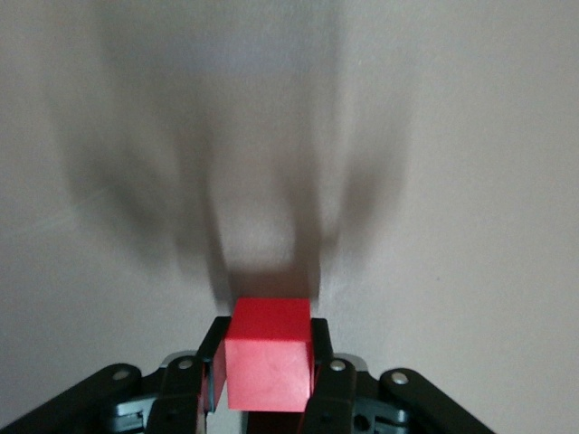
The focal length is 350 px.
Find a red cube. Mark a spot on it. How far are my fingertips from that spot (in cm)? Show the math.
Where the fingertips would meet: at (270, 353), depth ~ 16.4 cm
Red cube: at (268, 339), depth ~ 13.9 cm
Ahead = object depth - fingertip depth = 13.9 - 16.4 = -2.5 cm
Right of the fingertips ~ 0.1 cm
Down from the fingertips ~ -1.5 cm
Total distance = sqrt(ahead**2 + right**2 + down**2) = sqrt((-2.5)**2 + 0.1**2 + (-1.5)**2) = 2.9 cm
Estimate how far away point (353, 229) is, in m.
0.158
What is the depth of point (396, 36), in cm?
12.9
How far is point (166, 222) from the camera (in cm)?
15.5
